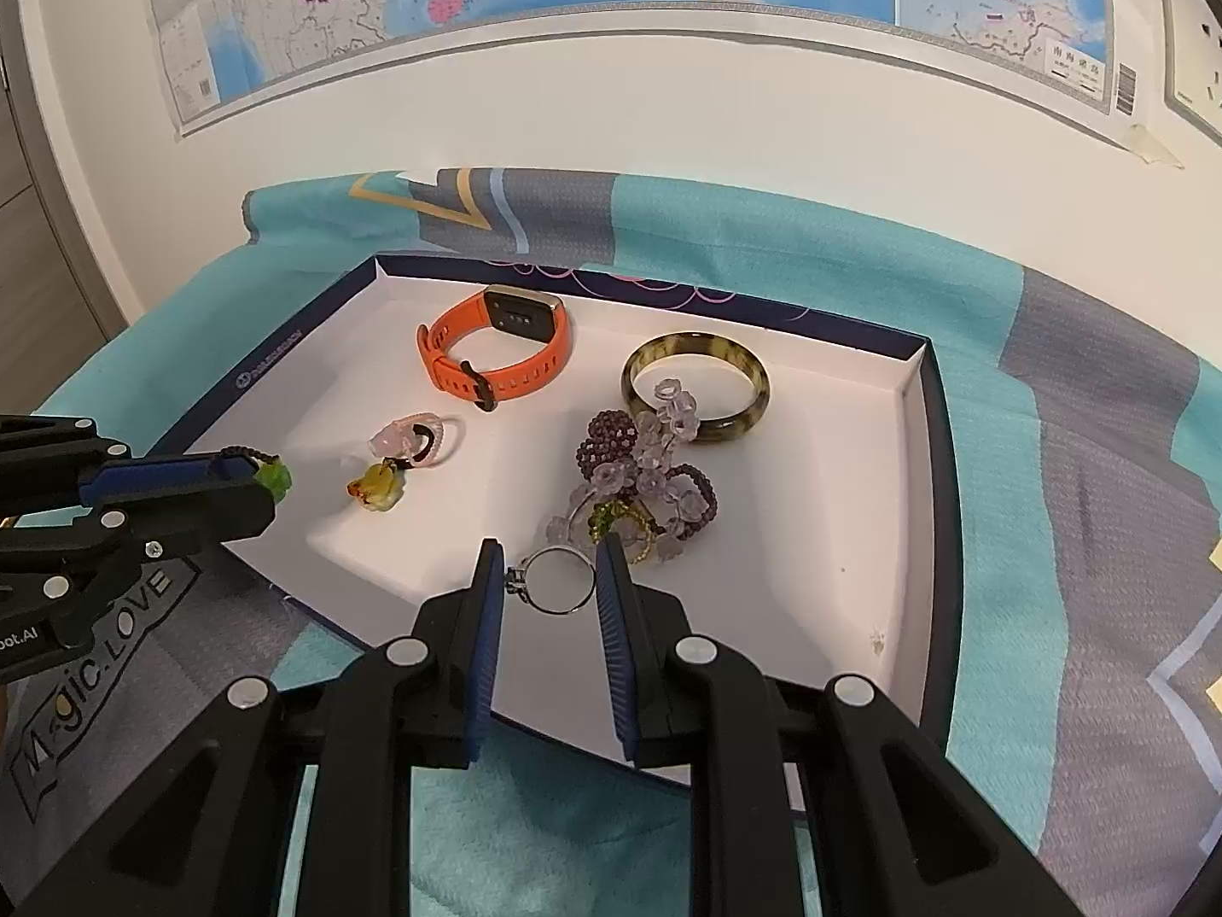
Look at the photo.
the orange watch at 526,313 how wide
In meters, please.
0.066

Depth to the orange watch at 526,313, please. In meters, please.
0.244

